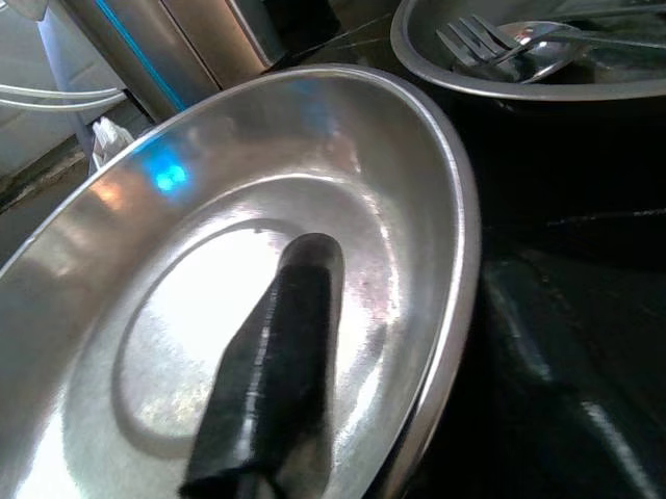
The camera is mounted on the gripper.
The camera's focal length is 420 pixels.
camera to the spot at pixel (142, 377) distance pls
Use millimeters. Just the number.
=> 154
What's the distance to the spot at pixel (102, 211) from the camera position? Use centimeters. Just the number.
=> 19.5
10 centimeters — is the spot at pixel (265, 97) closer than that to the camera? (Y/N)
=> N
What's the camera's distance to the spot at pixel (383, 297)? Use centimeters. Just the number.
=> 12.2
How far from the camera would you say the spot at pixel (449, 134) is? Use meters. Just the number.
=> 0.100
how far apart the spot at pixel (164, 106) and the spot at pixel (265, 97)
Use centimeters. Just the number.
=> 13.9
